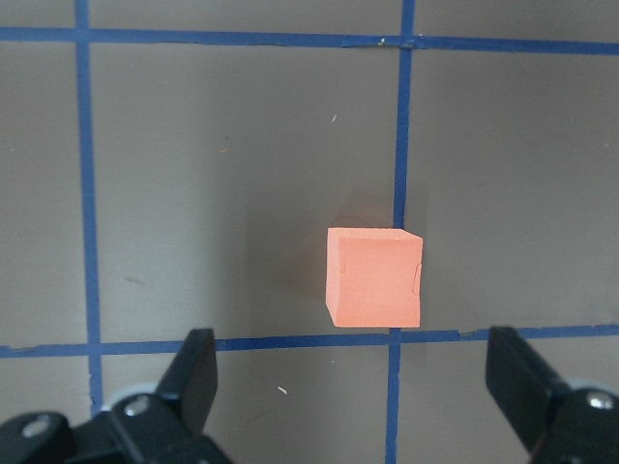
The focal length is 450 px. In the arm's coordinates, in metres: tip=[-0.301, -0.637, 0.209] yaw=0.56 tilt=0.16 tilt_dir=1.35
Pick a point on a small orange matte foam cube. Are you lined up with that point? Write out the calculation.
Small orange matte foam cube: at (372, 263)
Where the gripper would land: (309, 254)
Gap right in the picture: about 0.039 m
Gap up in the picture: about 0.002 m
Picture right, in the arm's axes = (cos(yaw), sin(yaw)) = (cos(0.56), sin(0.56)) = (0.847, 0.531)
Picture up, in the arm's axes = (-sin(yaw), cos(yaw)) = (-0.531, 0.847)
Move = gap right * picture right + gap up * picture up = 0.039 * (0.847, 0.531) + 0.002 * (-0.531, 0.847) = (0.032, 0.022) m
Goal = tip + move = (-0.301, -0.637) + (0.032, 0.022) = (-0.269, -0.615) m
Length of the move = sqrt(0.032^2 + 0.022^2) = 0.039 m
Lined up (within 0.02 m)? 0.039 >= 0.02, so no
